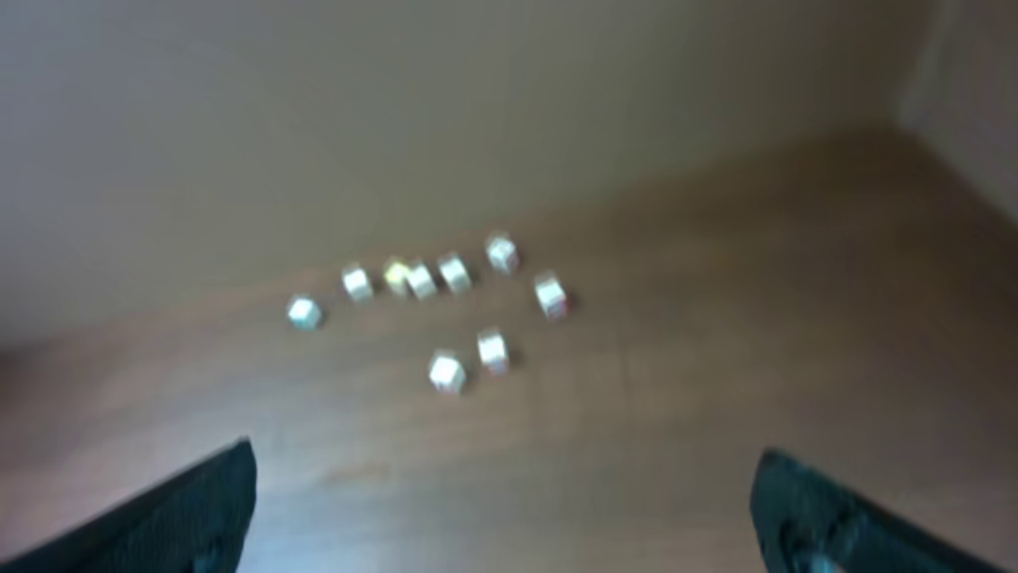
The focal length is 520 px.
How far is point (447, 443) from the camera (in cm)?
59.4
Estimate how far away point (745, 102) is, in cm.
71.3
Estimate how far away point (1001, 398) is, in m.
0.487
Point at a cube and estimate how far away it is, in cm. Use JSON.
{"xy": [447, 373], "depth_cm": 62.5}
